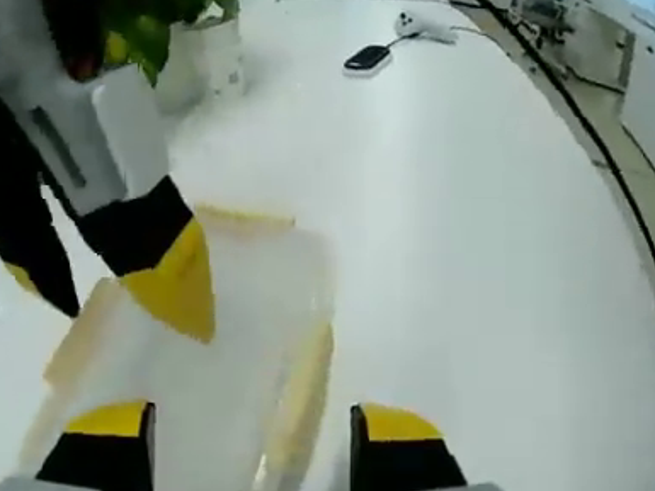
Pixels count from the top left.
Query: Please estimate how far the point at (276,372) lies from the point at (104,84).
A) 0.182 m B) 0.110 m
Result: A
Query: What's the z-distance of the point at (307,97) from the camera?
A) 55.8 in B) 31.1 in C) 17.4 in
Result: C
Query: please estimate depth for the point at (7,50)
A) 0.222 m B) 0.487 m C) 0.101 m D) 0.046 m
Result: D
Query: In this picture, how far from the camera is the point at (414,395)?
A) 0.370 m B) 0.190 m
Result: B
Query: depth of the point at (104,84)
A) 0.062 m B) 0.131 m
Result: A
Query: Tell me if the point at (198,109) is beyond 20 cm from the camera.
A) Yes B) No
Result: A
